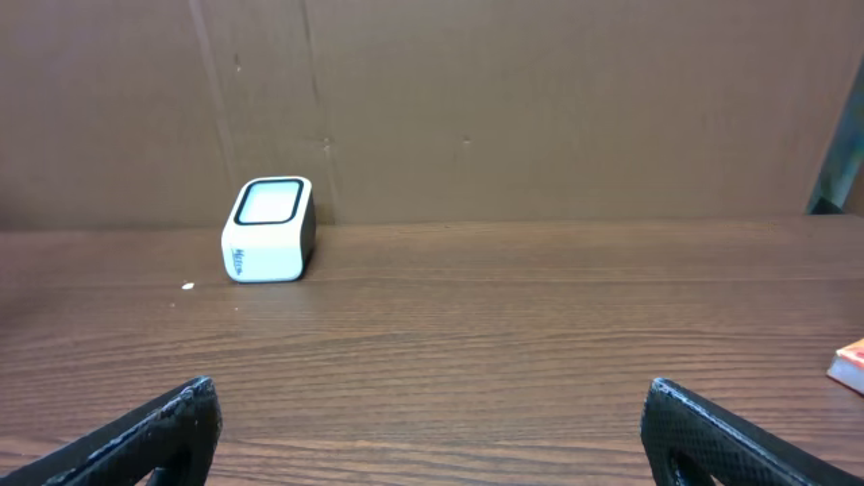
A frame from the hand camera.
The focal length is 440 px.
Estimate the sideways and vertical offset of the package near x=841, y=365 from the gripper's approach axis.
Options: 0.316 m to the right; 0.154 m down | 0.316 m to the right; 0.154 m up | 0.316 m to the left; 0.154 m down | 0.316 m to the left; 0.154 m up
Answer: 0.316 m to the right; 0.154 m down
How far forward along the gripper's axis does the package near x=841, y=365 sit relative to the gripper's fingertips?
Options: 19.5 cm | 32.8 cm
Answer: 19.5 cm
